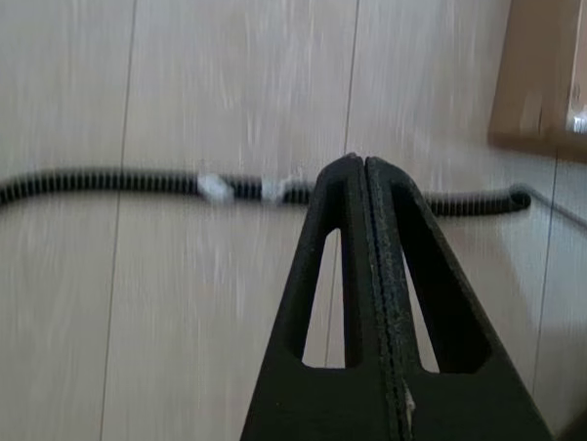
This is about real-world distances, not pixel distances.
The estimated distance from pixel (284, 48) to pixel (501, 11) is 0.213 metres.
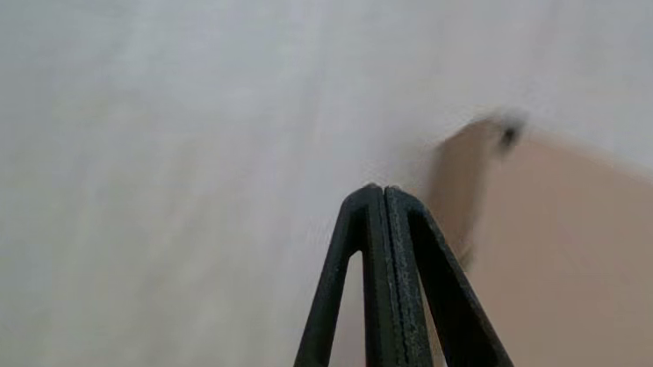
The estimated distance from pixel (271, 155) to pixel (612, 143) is 0.444 metres.
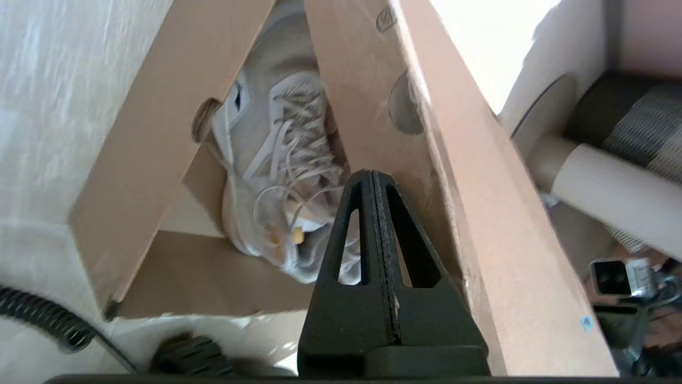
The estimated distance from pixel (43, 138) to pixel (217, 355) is 0.295 metres.
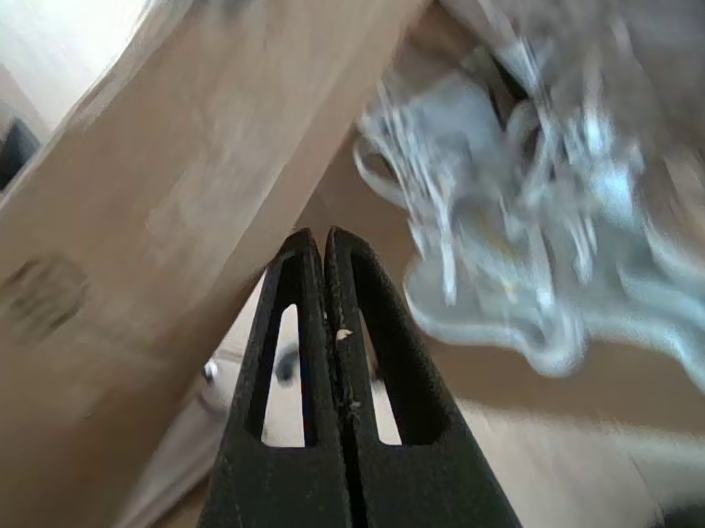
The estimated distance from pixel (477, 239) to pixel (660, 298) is 0.095 metres.
